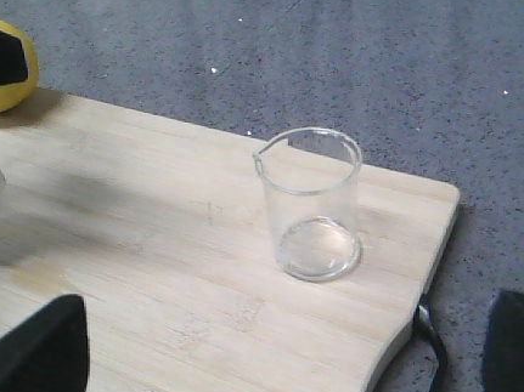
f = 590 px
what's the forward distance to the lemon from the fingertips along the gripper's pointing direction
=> ~30.2 centimetres
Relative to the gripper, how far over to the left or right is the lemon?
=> left: 19.5 centimetres
